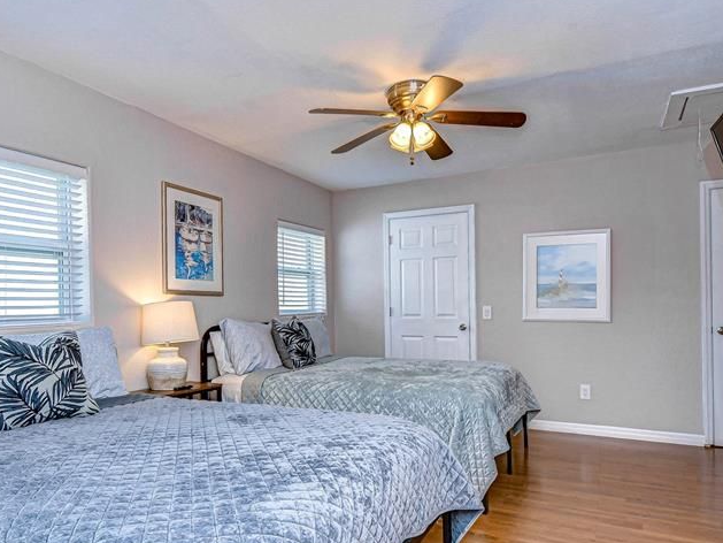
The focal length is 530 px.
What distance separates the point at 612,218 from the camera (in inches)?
186

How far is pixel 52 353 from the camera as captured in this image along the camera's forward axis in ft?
7.49

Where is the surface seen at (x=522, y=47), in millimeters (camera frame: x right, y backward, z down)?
(791, -2710, -1107)

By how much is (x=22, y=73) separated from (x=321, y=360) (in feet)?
9.27

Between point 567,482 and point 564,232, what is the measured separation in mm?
2268

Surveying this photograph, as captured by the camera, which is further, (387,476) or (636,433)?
(636,433)

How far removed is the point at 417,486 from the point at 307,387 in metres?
1.60

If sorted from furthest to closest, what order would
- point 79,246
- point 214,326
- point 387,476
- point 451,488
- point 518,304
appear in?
point 518,304, point 214,326, point 79,246, point 451,488, point 387,476

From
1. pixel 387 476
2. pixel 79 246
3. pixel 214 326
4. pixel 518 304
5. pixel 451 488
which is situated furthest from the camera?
pixel 518 304

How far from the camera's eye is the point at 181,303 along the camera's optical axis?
3340 mm

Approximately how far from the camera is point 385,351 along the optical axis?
5.62m

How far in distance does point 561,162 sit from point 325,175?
217cm

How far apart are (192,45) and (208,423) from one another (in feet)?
5.92

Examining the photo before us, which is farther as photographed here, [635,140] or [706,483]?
[635,140]

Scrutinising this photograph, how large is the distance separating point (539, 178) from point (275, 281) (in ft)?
8.53

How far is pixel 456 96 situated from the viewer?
3.33 metres

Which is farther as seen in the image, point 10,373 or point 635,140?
point 635,140

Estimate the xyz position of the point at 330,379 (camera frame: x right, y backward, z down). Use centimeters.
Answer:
(-21, -339, 69)

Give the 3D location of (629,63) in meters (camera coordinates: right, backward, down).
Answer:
(1.42, -2.94, -1.11)

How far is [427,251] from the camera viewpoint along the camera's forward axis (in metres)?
5.46

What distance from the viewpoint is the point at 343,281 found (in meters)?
5.87

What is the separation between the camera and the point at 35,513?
114cm

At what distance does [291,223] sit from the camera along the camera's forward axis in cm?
512
